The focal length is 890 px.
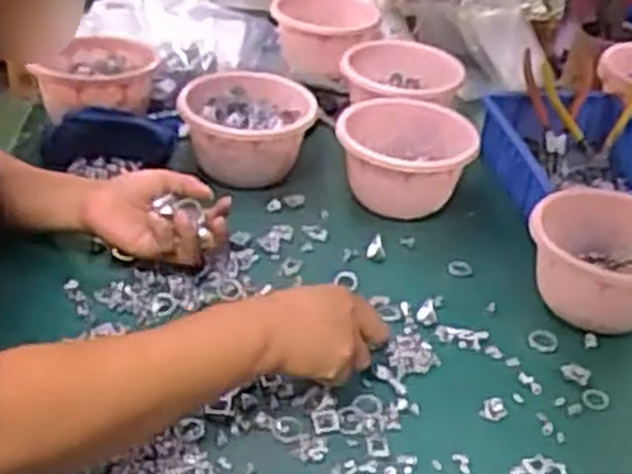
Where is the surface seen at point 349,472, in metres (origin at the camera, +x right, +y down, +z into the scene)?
(0.025, 0.176, 0.665)

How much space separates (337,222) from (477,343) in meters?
0.217

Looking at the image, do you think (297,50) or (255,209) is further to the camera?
(297,50)

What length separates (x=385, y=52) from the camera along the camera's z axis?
109.9 cm

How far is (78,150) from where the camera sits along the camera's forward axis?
990mm

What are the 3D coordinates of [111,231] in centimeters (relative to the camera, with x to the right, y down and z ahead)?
(-18.5, -0.5, 80.4)

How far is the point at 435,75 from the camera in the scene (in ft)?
3.429

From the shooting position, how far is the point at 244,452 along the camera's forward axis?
67.1 centimetres

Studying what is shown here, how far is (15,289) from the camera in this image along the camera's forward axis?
2.566ft

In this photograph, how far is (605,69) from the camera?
106.3cm

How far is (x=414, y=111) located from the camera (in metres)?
0.989

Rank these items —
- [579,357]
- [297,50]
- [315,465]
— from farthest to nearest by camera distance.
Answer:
[297,50]
[579,357]
[315,465]

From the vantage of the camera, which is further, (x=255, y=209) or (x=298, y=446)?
(x=255, y=209)

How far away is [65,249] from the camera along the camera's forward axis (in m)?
0.860

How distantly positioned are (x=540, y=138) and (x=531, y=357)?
356 millimetres

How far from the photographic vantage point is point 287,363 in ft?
2.173

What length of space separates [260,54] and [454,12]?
0.900ft

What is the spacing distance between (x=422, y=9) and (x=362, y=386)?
669mm

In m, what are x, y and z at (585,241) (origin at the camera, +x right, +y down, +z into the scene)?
(0.254, 0.004, 0.838)

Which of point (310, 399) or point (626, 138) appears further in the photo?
point (626, 138)

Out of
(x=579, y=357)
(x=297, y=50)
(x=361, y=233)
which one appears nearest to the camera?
(x=579, y=357)

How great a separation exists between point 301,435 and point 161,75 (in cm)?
53.1

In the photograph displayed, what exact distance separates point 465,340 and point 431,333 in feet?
0.102
